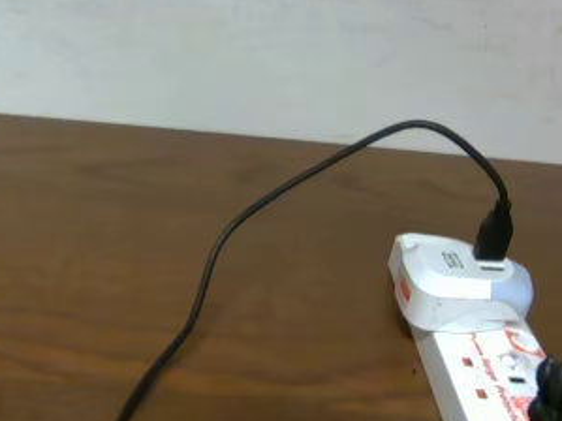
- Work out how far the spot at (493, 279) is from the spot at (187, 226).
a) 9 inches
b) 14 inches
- a
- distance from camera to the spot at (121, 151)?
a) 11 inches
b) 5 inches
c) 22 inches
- c
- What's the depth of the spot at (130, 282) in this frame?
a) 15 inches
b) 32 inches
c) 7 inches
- a
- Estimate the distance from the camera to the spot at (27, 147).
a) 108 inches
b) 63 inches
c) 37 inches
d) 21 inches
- d
